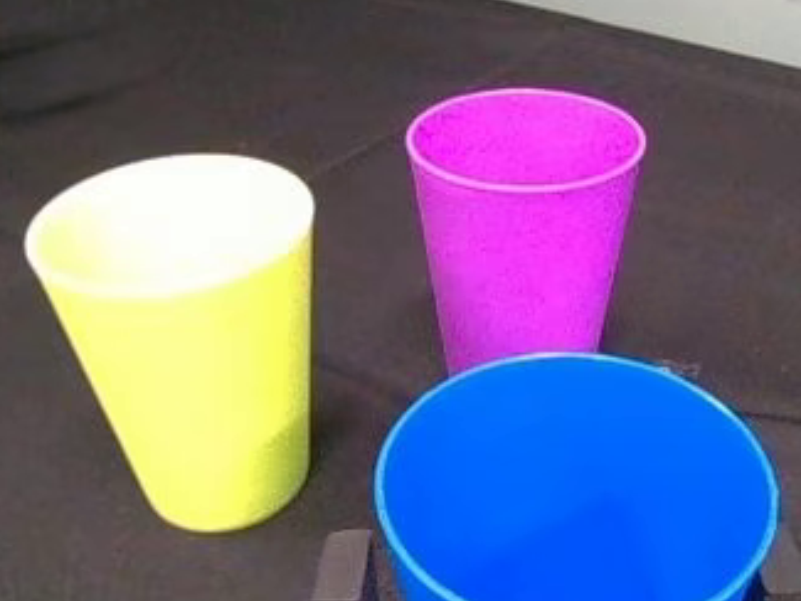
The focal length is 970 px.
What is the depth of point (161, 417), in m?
0.220
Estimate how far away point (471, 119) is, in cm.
28.0
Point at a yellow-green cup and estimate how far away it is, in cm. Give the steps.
Pixel: (171, 262)
Opposite edges: (168, 158), (168, 520)
Size in pixels = 520 − 158 = 362 px
Real size ≈ 9.3 cm
Depth = focal length × real size ÷ size in pixels = 970 × 9.3 ÷ 362 = 24.9 cm
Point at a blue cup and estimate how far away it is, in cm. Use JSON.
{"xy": [575, 503], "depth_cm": 19.1}
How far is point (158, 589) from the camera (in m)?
0.236
